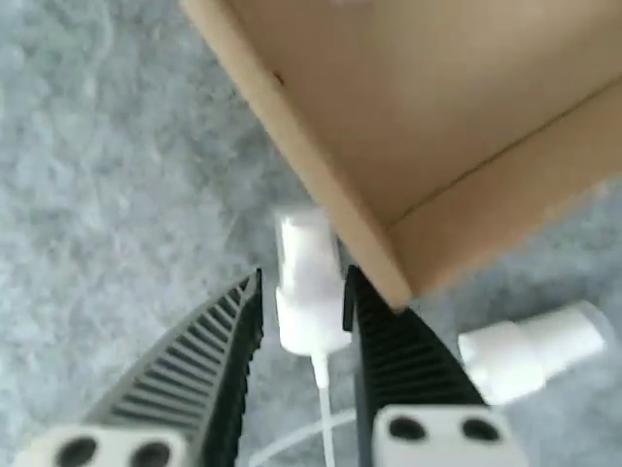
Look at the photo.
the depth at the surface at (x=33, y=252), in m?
0.143

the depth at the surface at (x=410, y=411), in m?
0.079

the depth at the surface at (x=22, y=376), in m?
0.152

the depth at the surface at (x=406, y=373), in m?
0.090

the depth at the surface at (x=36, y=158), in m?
0.136

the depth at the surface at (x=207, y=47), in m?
0.128

